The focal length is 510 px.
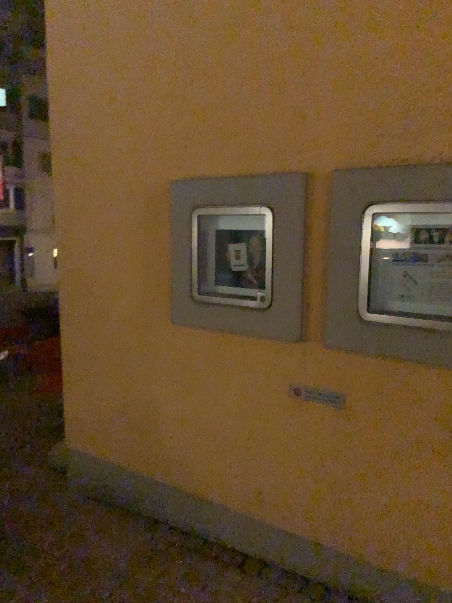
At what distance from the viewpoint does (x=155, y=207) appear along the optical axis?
252cm

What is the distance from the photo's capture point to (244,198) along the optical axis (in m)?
2.16

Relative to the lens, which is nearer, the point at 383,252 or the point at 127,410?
the point at 383,252

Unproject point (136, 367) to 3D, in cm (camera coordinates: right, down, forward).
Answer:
(-48, 39, 273)

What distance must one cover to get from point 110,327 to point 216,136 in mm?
1204

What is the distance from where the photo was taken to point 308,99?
2.01 m

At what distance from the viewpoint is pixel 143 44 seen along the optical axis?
246 centimetres

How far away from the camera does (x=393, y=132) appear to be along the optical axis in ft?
6.01

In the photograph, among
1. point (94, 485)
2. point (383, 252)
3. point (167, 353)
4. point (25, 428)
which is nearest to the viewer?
point (383, 252)

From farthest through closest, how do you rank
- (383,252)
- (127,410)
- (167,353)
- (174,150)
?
(127,410), (167,353), (174,150), (383,252)

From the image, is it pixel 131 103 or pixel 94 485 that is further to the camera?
pixel 94 485

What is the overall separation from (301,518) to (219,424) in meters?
0.56

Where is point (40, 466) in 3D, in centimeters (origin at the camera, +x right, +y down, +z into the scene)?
(-138, 128, 377)

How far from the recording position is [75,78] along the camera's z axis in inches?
109

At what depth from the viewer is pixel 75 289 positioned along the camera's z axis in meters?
2.95

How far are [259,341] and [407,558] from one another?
1033mm

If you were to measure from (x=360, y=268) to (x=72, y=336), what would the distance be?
181cm

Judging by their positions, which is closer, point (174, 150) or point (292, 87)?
point (292, 87)

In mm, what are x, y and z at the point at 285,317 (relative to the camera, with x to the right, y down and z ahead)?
(252, 97, 2129)

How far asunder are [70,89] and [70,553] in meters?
2.44

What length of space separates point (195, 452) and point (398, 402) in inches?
43.1

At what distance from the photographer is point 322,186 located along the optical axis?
6.61ft

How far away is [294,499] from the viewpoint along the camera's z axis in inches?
88.7
